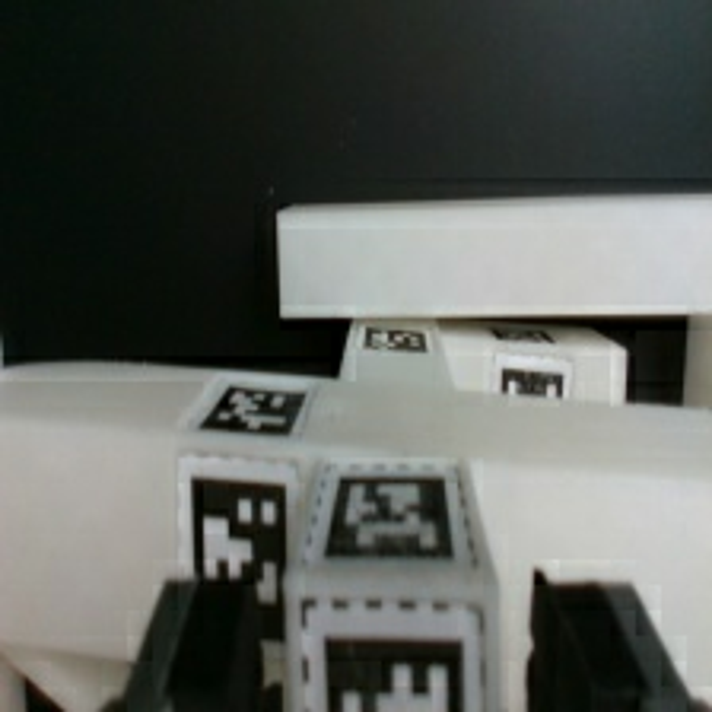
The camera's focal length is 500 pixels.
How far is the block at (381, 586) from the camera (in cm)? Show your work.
True size ≈ 2.7 cm
Edges: (287, 586), (494, 586)
Apparent size = 494 - 287 = 207 px
Distance = focal length × true size / apparent size = 500 × 2.7 / 207 = 6.5 cm
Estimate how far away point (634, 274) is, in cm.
15.7
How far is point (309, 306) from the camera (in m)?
0.163
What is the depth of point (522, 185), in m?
0.185
